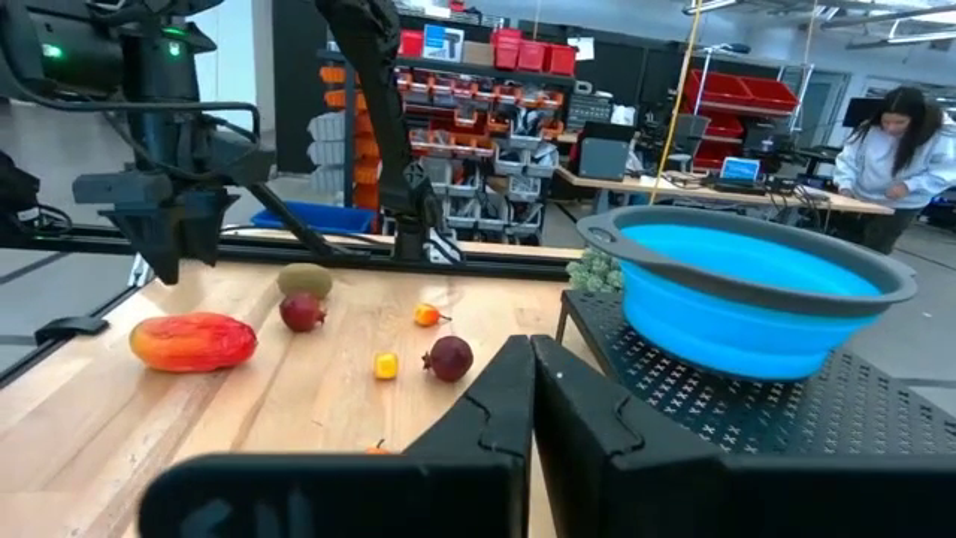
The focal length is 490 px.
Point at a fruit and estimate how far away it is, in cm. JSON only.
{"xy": [200, 341], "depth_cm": 48.2}
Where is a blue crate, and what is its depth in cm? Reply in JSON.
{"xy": [336, 217], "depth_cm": 256.7}
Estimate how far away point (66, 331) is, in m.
0.532
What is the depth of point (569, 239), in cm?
361.6
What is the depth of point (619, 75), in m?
4.716
